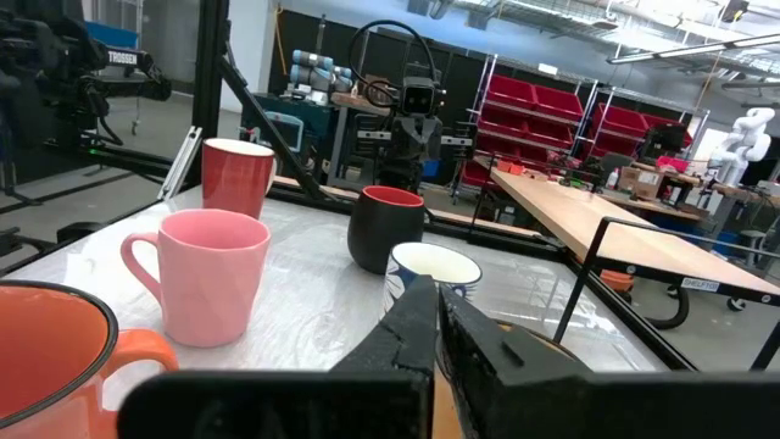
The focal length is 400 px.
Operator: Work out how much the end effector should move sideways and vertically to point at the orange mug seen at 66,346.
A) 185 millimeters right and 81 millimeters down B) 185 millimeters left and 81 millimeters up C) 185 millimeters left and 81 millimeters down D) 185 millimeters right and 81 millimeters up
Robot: C)
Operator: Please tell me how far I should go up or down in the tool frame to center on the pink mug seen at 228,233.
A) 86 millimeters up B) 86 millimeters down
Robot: B)
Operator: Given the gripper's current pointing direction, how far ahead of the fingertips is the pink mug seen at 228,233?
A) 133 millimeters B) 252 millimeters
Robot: B)
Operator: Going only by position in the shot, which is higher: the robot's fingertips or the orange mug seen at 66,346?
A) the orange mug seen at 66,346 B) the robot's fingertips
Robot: B)
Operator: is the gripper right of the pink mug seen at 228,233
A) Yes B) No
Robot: A)
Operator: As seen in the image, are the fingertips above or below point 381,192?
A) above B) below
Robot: B)
